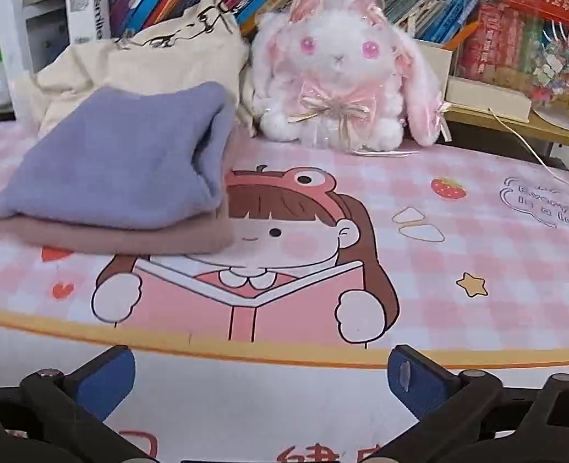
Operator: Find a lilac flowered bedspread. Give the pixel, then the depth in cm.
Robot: I don't see the lilac flowered bedspread anywhere in the frame.
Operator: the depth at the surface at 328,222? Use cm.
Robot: Its depth is about 33.4 centimetres.
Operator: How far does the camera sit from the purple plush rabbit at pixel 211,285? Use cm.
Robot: This photo doesn't show any purple plush rabbit.
